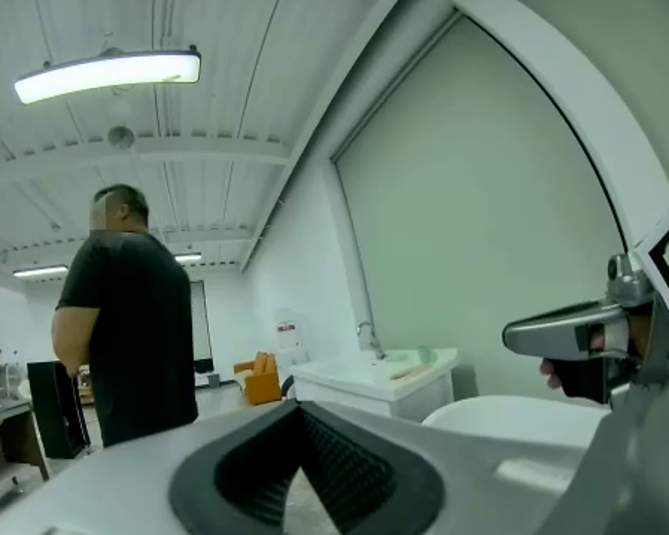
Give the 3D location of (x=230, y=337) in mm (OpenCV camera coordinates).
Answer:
(-2058, 1389, 4014)

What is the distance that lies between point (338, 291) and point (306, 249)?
64.6 centimetres

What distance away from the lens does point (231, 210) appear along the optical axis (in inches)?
113.96

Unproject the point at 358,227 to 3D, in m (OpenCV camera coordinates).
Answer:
(0.191, -0.319, 1.796)

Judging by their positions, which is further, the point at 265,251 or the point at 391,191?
the point at 265,251

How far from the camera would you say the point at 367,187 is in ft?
5.524

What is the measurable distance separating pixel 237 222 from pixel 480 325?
3273 millimetres

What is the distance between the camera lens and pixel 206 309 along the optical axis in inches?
156.49

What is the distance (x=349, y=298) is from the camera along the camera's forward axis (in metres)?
1.694

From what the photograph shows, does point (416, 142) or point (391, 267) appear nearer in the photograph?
point (416, 142)

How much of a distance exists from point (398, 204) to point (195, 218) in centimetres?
269.8

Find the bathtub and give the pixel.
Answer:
[514, 419]

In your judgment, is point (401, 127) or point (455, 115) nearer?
point (455, 115)

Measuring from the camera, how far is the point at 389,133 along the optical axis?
144.5 centimetres

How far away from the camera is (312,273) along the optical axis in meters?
2.162

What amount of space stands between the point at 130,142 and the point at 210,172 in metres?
1.054

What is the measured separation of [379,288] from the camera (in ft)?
5.370

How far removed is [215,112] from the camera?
1.487 m
